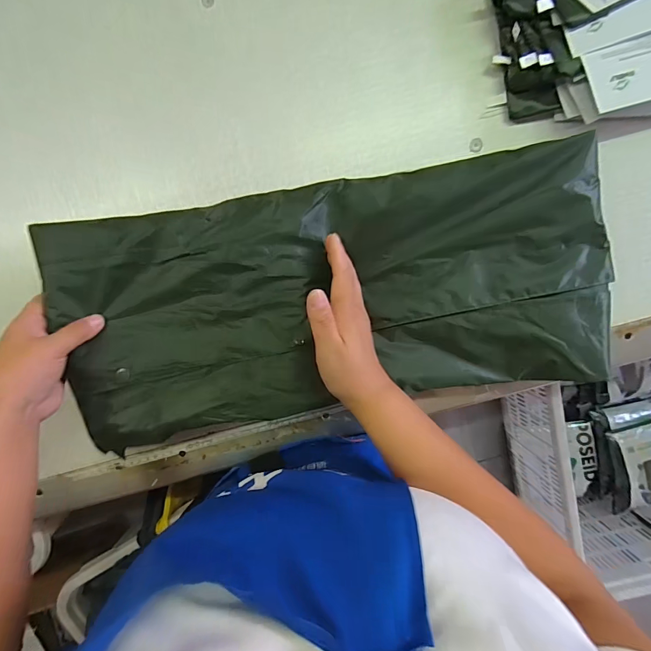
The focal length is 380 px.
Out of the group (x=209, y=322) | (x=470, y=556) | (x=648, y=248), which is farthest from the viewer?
(x=648, y=248)

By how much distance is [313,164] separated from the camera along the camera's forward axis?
0.433m

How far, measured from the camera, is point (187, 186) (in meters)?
0.425

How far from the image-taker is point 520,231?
0.389 m

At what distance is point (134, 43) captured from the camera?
408 millimetres

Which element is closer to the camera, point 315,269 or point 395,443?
point 395,443

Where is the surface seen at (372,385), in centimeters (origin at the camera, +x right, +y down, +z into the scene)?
(4.0, 5.3, 33.1)

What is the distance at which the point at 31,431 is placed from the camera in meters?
0.311

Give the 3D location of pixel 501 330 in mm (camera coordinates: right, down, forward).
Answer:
(177, 7, 394)

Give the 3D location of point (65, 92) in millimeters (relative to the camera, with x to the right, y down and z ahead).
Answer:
(-284, -253, 407)

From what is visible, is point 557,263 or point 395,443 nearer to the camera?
point 395,443

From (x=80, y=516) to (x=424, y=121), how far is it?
117.9 centimetres

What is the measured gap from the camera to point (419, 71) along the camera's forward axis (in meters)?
0.427

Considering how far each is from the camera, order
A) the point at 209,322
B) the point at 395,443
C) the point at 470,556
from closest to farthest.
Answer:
the point at 470,556
the point at 395,443
the point at 209,322

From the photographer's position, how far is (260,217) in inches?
14.67

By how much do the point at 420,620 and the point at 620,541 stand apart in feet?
5.179

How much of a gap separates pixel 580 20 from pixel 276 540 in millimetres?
542

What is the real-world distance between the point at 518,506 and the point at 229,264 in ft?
1.055

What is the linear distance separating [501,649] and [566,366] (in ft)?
1.052

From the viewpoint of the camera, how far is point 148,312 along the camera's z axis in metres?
0.364

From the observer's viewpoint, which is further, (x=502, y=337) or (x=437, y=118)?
(x=437, y=118)

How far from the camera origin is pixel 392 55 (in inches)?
16.67

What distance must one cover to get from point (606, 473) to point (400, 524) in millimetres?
1497
